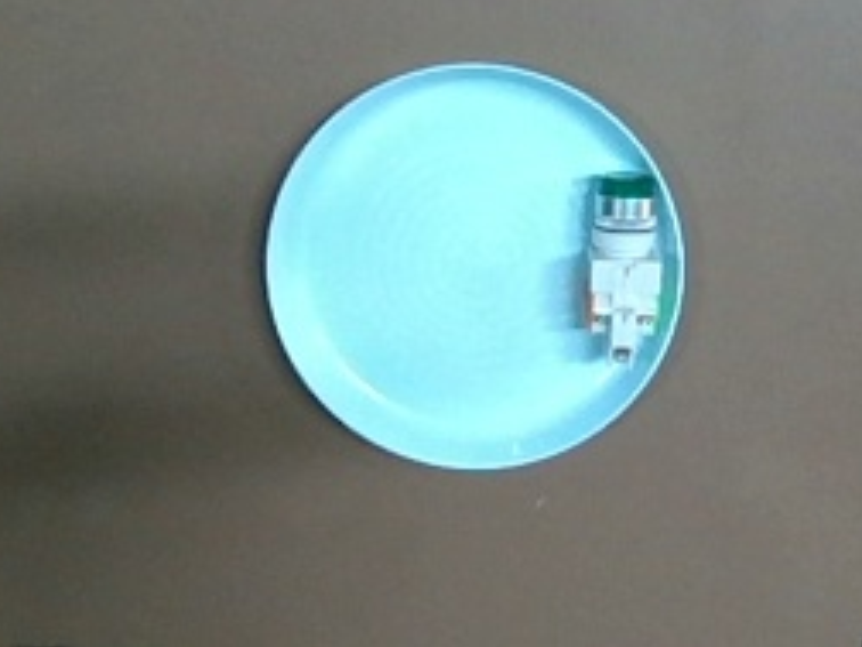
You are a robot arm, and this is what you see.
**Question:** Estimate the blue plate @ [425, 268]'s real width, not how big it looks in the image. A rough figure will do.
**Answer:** About 0.18 m

